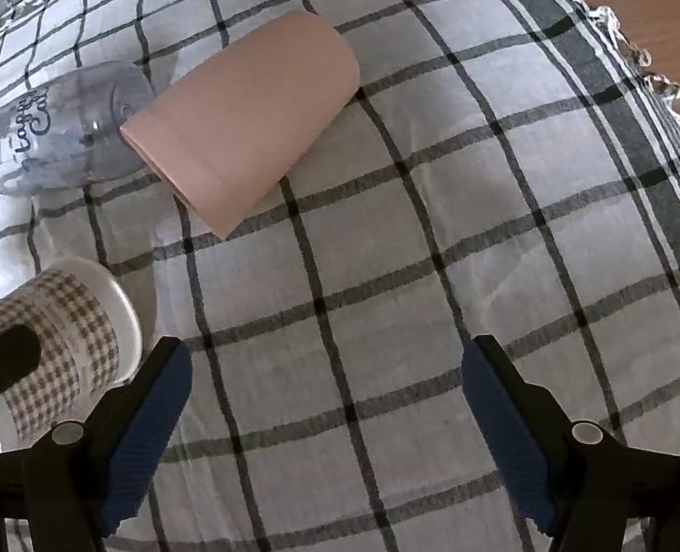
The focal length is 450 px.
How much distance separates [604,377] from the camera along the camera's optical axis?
18.2cm

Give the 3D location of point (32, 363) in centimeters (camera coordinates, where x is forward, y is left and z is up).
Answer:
(13.7, 11.4, -3.6)

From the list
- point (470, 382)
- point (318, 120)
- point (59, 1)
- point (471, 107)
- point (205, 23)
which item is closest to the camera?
point (470, 382)

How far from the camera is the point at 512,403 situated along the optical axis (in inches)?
3.38

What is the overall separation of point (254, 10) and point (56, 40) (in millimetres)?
204

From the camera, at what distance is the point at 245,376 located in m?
0.209

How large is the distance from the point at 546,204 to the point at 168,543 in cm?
26.1

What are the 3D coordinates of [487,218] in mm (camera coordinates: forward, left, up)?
(209, -72, 27)

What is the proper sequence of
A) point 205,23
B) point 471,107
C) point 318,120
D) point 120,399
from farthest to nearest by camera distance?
point 205,23 → point 471,107 → point 318,120 → point 120,399

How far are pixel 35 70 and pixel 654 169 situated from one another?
46.9 centimetres

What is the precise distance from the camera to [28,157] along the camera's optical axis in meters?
0.200

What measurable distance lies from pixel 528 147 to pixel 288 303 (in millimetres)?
148

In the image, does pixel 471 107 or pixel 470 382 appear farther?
pixel 471 107

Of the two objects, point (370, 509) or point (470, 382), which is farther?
point (370, 509)

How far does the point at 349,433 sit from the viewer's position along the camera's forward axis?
196 mm

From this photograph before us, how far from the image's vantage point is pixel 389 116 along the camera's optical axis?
23.1 cm

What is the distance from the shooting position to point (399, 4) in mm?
250

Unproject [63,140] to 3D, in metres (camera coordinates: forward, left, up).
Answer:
(0.193, 0.144, 0.067)

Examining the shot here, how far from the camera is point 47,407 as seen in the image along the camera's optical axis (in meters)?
0.149

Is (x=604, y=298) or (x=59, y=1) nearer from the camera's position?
(x=604, y=298)

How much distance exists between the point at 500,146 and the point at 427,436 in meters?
0.149

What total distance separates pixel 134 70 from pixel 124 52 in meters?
0.096

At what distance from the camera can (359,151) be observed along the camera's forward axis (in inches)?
9.03
